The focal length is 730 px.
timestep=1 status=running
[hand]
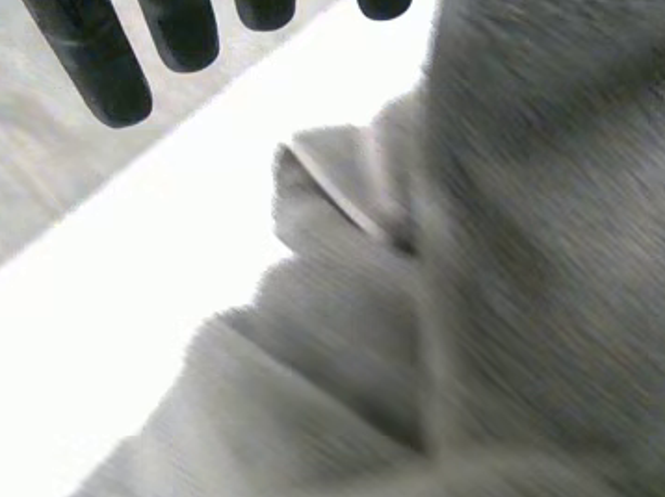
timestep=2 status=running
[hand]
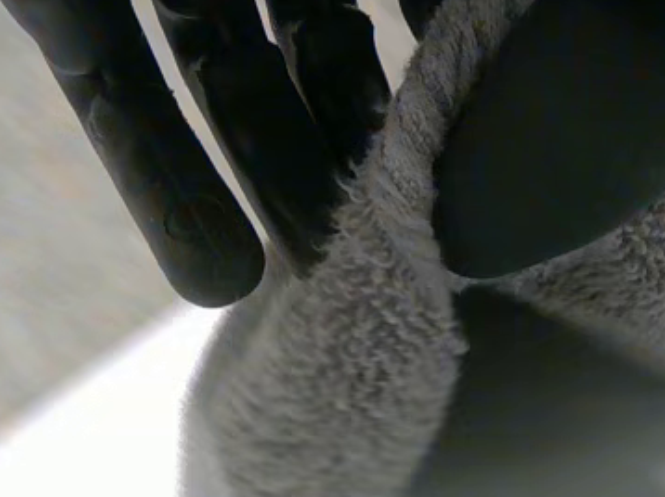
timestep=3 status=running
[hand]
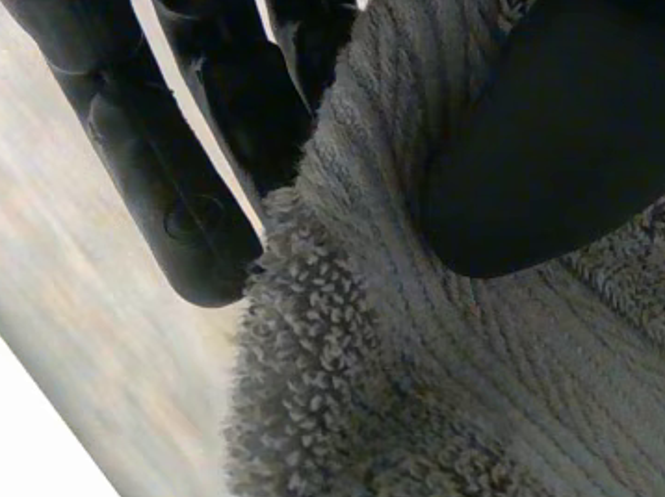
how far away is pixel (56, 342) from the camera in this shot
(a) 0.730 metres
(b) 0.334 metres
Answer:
(a)
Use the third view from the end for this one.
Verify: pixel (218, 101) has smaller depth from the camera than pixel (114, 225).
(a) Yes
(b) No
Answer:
(b)
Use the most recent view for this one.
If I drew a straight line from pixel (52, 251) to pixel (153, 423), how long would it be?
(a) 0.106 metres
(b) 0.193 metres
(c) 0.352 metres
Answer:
(b)
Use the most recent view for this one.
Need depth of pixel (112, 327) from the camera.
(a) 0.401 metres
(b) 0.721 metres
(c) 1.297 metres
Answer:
(b)
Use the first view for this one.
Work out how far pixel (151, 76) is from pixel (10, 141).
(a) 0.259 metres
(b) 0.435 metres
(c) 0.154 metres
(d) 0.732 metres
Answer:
(c)
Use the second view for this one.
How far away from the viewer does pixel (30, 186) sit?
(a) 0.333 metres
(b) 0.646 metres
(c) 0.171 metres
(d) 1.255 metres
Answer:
(b)
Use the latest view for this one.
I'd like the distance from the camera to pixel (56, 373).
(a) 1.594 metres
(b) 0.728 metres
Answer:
(b)
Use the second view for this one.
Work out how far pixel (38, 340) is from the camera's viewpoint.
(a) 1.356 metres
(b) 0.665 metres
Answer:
(b)
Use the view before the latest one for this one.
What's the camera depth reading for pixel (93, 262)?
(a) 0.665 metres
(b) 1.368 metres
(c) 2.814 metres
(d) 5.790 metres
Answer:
(a)
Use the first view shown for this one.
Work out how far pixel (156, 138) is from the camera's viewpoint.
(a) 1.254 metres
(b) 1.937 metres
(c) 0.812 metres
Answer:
(c)
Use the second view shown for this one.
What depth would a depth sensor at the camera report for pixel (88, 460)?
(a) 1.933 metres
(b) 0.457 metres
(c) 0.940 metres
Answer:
(b)
